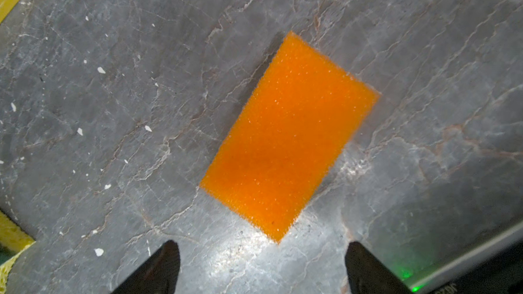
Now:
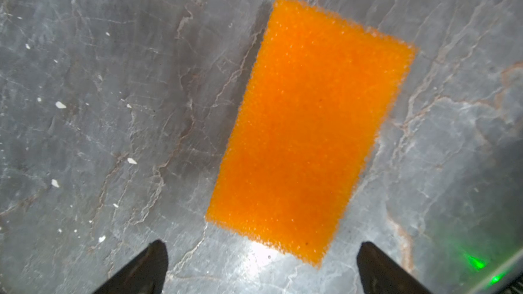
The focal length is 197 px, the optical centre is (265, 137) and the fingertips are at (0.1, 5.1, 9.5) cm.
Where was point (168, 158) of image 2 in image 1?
[178, 133]
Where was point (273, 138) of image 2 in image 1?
[264, 135]
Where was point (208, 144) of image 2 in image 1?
[212, 129]
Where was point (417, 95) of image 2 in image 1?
[379, 131]
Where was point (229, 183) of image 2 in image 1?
[224, 162]
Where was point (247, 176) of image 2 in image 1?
[238, 160]
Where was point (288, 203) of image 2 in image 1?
[265, 189]
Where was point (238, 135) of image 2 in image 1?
[238, 127]
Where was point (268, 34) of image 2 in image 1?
[276, 58]
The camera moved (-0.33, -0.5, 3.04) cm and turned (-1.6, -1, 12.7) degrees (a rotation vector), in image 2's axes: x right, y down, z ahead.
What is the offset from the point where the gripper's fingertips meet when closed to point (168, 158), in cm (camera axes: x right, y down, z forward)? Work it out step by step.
In image 1: (178, 133)
Lens distortion: small
Without the rotation = (178, 133) rotated by (1.6, 1, -12.7) degrees = (183, 146)
Parallax in x = 183 - 168 = 15 px
Pixels from centre = 183 - 265 = -82 px
Depth = (focal length * move right - pixels from centre * move ahead) / parallax = (197 * (-0.33) - (-82) * 3.04) / 15 = (-65.01 - (-249.28)) / 15 = 184.27 / 15 = 12.3 cm
Right of the camera = (x - centre x) * depth / focal length = (168 - 265) * 12.3 / 197 = -6.1 cm
Down from the camera = (y - centre y) * depth / focal length = (158 - 137) * 12.3 / 197 = 1.3 cm
From the fingertips = (right, down, depth) - fingertips = (-6.1, 1.3, 12.3) - (0.1, 5.1, 9.5) = (-6.2, -3.8, 2.8) cm
If I closed now, would that point be between the fingertips? no
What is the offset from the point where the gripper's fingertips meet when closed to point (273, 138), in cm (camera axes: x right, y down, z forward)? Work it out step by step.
In image 1: (264, 135)
Lens distortion: small
Without the rotation = (264, 135) rotated by (1.6, 1, -12.7) degrees = (266, 129)
Parallax in y = 129 - 138 = -9 px, too small to triangulate
Estimated depth: about 10.1 cm
Right of the camera = (x - centre x) * depth / focal length = (273 - 265) * 10.1 / 197 = 0.4 cm
Down from the camera = (y - centre y) * depth / focal length = (138 - 137) * 10.1 / 197 = 0.1 cm
From the fingertips = (right, down, depth) - fingertips = (0.4, 0.1, 10.1) - (0.1, 5.1, 9.5) = (0.3, -5.0, 0.6) cm
If I closed now, would that point be between the fingertips? no
